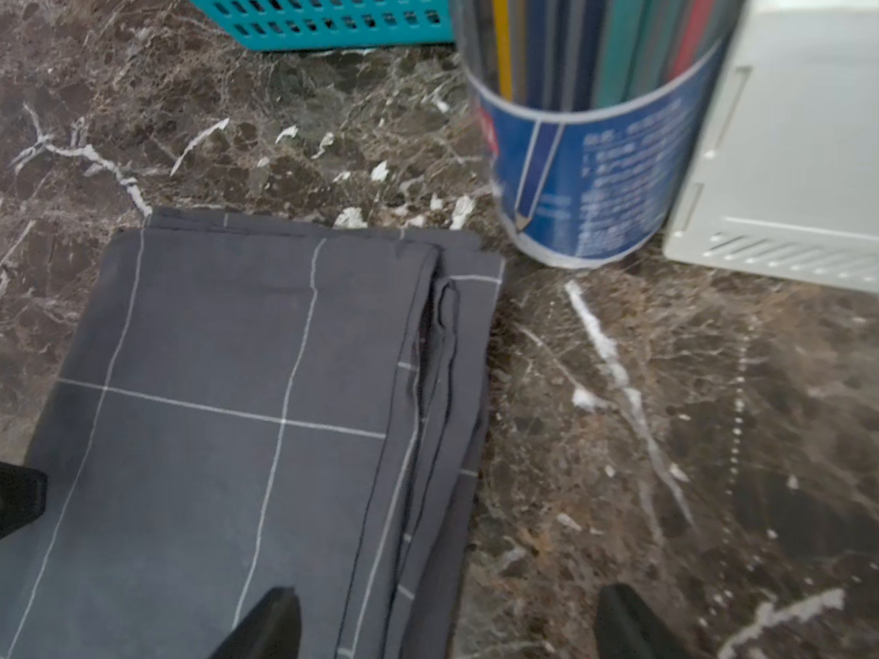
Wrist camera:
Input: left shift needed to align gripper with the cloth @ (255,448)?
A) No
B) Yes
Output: B
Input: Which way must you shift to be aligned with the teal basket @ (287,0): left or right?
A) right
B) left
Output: B
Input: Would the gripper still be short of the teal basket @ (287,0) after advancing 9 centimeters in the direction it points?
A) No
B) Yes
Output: B
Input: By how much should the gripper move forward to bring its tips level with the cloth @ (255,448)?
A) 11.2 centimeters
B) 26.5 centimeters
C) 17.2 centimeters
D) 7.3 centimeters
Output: D
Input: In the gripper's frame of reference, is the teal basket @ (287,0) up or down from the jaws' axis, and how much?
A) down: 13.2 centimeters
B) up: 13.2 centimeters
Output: B
